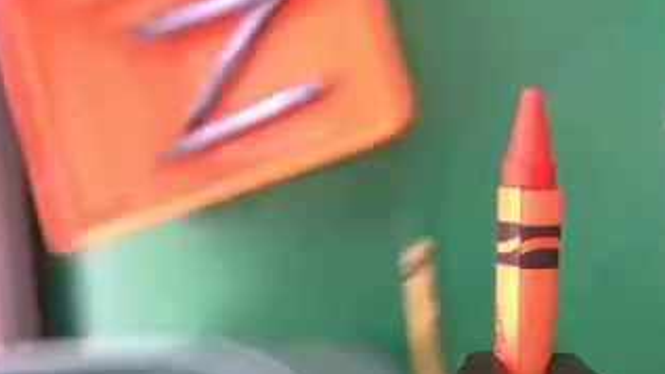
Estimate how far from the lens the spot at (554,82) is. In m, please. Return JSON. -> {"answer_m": 0.271}
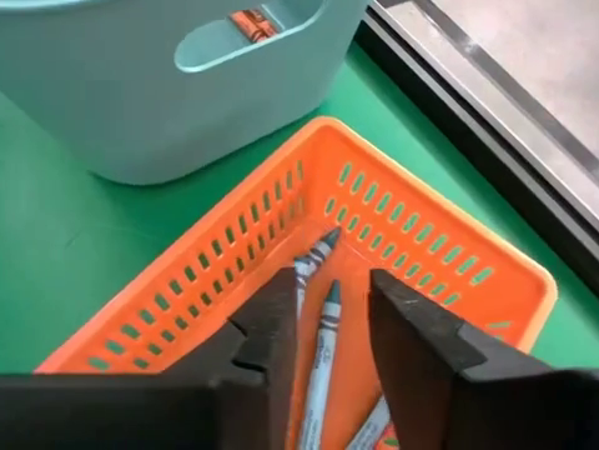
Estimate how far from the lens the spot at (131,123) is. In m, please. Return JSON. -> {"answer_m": 0.150}
